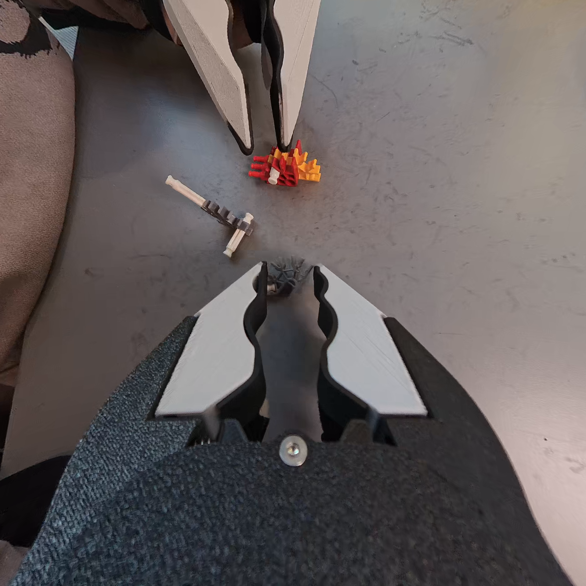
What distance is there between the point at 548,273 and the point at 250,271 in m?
0.170

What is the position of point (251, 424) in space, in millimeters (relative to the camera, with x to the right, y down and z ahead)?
(-26, 81, 152)

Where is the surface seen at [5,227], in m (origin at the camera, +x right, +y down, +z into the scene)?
(-0.204, -0.047, 0.175)

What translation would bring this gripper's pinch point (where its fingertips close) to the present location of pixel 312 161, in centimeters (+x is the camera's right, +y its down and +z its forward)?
(1.3, -7.2, 0.9)

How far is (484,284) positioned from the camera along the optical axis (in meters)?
0.146

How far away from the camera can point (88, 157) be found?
214 millimetres

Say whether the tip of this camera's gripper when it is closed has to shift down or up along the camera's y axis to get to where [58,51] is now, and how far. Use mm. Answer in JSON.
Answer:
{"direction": "up", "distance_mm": 197}

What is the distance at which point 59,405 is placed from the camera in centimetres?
17.5

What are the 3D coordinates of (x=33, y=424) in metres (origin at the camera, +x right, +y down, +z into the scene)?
(-0.185, 0.094, 0.176)

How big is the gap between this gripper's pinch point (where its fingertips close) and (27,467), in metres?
0.229

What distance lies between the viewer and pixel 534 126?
0.158 meters

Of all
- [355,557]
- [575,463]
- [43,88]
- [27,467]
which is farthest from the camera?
[43,88]

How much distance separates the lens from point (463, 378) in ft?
0.456

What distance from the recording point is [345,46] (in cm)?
19.2

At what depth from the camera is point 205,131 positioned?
0.199 metres

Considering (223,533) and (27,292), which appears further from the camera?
(27,292)

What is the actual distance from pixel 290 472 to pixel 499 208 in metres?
0.187

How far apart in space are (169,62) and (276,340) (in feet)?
0.862

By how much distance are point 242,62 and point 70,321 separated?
249 millimetres

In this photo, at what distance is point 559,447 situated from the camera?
0.414 feet

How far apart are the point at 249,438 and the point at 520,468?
0.147m

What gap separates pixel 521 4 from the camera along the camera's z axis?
17.5cm

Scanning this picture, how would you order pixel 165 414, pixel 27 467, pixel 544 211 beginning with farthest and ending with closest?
pixel 27 467, pixel 544 211, pixel 165 414

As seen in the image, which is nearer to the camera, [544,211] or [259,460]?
[259,460]

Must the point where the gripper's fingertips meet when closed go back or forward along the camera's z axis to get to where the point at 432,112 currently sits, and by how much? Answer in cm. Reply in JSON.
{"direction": "forward", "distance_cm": 1.9}

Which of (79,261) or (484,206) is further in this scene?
(79,261)

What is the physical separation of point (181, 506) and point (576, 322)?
0.199 meters
